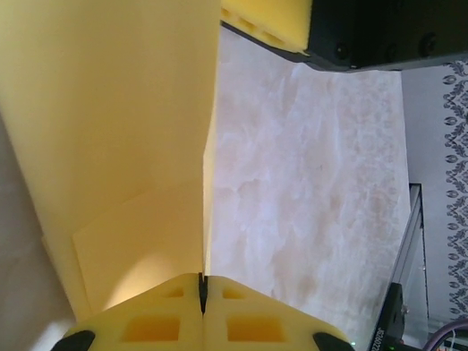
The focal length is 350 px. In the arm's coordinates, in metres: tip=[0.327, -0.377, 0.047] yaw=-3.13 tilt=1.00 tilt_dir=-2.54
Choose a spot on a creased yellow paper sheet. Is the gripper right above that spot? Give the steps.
Creased yellow paper sheet: at (94, 39)
Where the gripper would land: (122, 272)
Gap right in the image ≈ -0.015 m
Gap up in the image ≈ 0.071 m
Image right, in the arm's axes = (cos(yaw), sin(yaw)) = (cos(-3.13), sin(-3.13)) = (-1.000, -0.012)
Image up, in the arm's axes = (-sin(yaw), cos(yaw)) = (0.012, -1.000)
Move = gap right × image right + gap up × image up = -0.015 × (-1.000, -0.012) + 0.071 × (0.012, -1.000) = (0.016, -0.071) m
Target = tip + move = (0.327, -0.377) + (0.016, -0.071) = (0.343, -0.448) m
Distance to move = √(0.016² + (-0.071)²) = 0.073 m
Lined up (within 0.02 m)? 0.073 ≥ 0.02, so no
